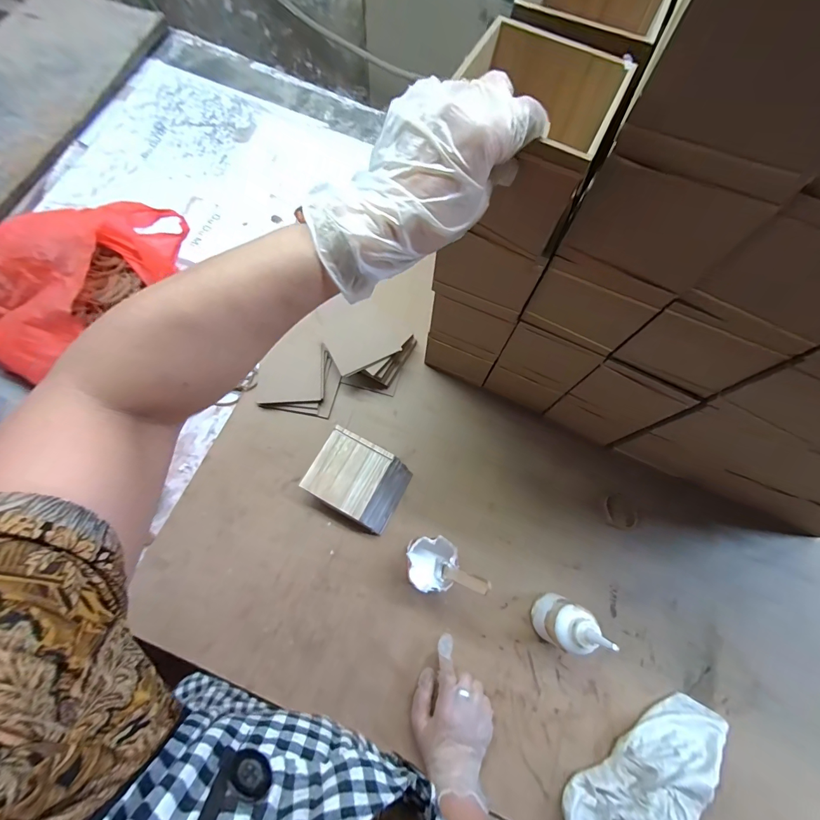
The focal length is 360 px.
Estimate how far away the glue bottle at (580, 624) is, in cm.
46.0
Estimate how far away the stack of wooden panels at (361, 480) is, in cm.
56.7
